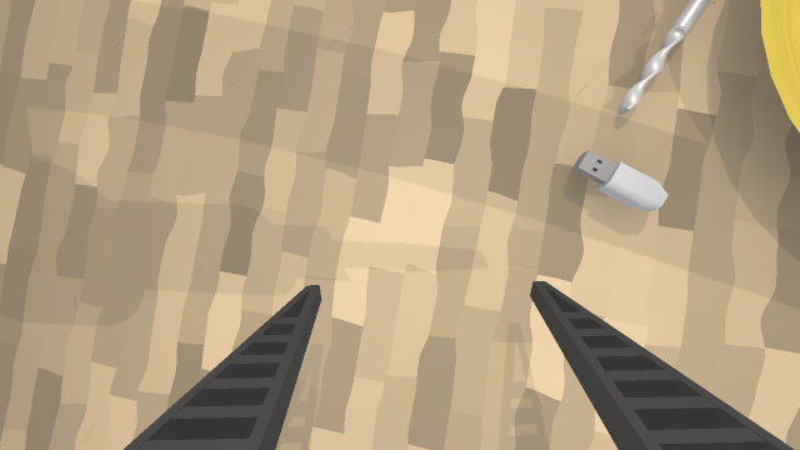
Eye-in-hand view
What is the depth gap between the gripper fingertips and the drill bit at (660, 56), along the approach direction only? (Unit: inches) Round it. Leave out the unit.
2
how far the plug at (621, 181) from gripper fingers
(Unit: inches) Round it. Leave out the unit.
3
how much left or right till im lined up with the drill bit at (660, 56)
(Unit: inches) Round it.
right 4
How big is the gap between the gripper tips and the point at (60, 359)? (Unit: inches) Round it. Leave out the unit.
7
